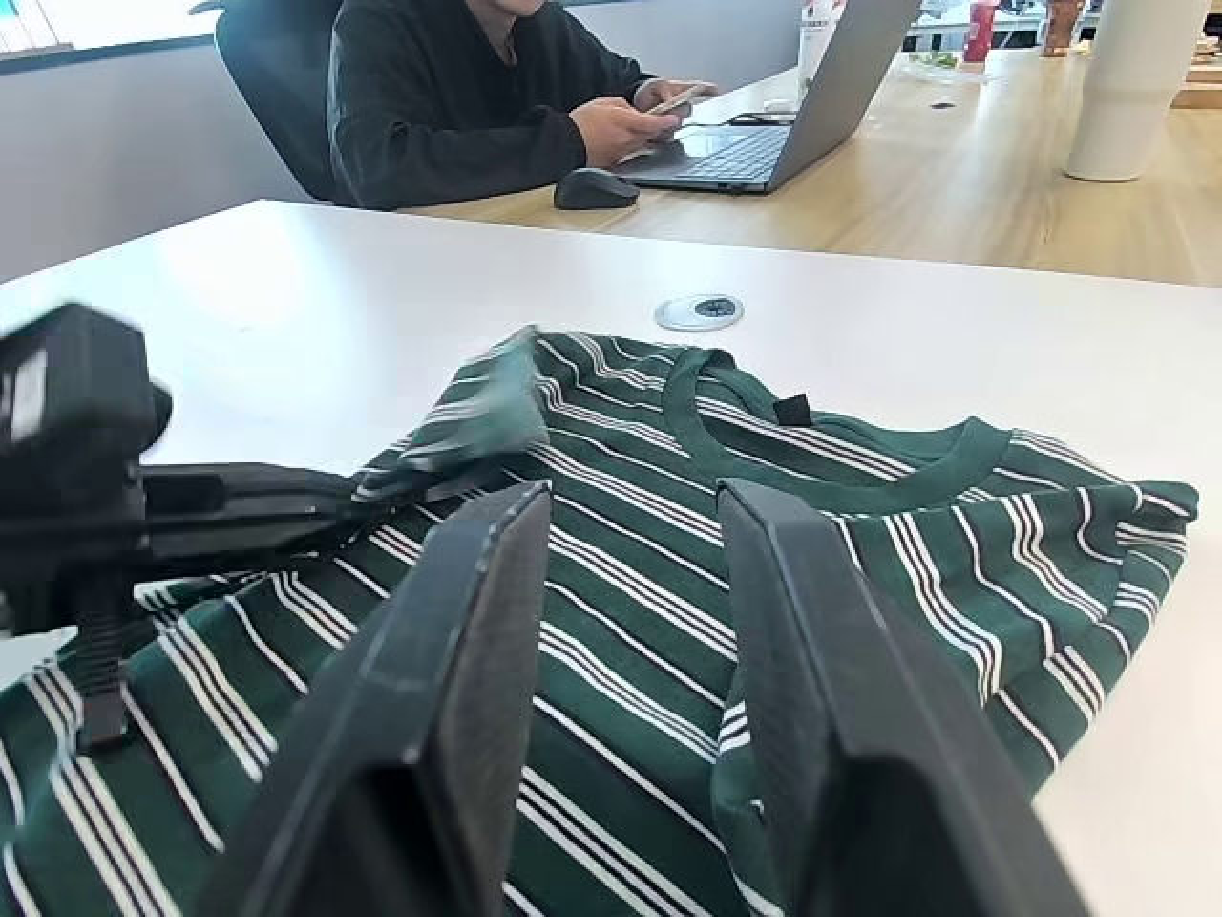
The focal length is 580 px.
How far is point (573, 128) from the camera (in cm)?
71.1
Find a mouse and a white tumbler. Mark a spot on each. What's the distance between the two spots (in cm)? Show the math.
Mouse: pixel (587, 190), depth ≈ 62.3 cm
White tumbler: pixel (1148, 37), depth ≈ 44.6 cm
Gap across the image ≈ 46.2 cm
Depth gap = 62.3 − 44.6 = 17.7 cm
Straight-line distance = √(gap across the image² + depth gap²) = √(46.2² + 17.7²) = 49.5 cm
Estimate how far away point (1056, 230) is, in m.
0.449
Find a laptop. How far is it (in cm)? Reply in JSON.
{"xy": [812, 138], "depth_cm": 63.7}
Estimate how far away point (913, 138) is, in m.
0.738
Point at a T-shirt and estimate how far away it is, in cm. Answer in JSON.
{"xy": [1033, 562], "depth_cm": 19.1}
